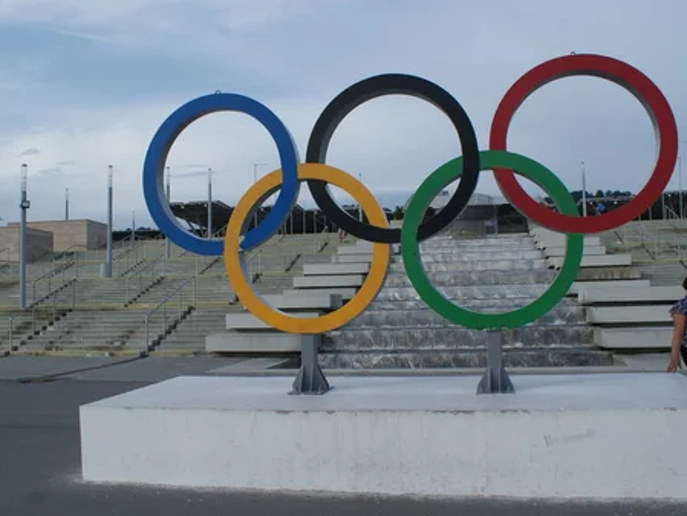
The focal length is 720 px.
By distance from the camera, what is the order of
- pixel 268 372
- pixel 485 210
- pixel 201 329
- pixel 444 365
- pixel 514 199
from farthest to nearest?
pixel 485 210 → pixel 201 329 → pixel 444 365 → pixel 268 372 → pixel 514 199

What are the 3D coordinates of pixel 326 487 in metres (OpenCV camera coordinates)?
(-0.14, 1.84, 5.75)

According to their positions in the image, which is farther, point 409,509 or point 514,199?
point 514,199

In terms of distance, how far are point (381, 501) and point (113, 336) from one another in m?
14.4

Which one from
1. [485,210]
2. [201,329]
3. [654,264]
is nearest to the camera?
[201,329]

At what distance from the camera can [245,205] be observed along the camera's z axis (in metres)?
7.35

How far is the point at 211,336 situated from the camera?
15.4 meters

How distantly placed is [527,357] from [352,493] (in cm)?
835

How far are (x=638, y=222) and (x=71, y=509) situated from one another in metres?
33.9

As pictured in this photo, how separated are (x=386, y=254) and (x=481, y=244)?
1646cm

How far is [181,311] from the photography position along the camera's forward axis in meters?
20.2

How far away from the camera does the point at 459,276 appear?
1774 centimetres

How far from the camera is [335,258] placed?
70.5ft

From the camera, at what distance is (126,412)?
608 cm

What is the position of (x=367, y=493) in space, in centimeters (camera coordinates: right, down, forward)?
(19, 186, 568)

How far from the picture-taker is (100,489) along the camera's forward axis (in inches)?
235

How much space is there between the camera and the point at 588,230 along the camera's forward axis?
687 cm

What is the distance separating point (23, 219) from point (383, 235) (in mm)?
20800

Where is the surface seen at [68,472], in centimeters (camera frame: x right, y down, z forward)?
(-254, 198, 655)

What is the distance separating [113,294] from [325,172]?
716 inches

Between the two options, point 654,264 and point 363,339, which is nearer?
point 363,339

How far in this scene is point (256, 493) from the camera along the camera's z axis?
5.74 metres

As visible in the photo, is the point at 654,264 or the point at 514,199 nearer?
the point at 514,199
